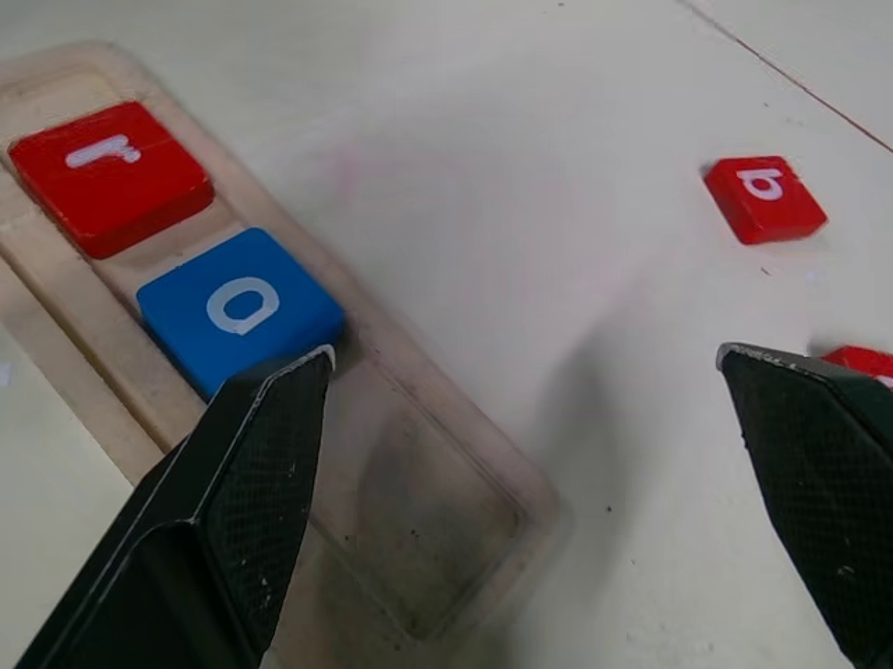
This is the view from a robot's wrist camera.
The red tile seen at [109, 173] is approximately 3.4 cm in width.
